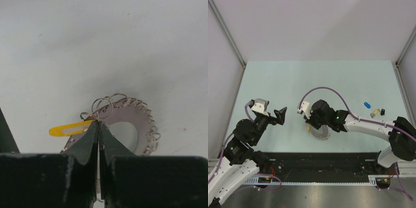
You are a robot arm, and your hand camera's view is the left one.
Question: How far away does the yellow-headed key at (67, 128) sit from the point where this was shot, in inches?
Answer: 9.5 in

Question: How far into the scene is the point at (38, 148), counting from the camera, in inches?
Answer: 10.1 in

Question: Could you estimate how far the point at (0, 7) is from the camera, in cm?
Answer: 25.0 cm

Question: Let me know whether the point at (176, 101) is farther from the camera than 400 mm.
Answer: No

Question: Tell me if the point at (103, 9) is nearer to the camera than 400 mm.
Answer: Yes

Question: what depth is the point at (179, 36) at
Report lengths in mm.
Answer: 277 mm

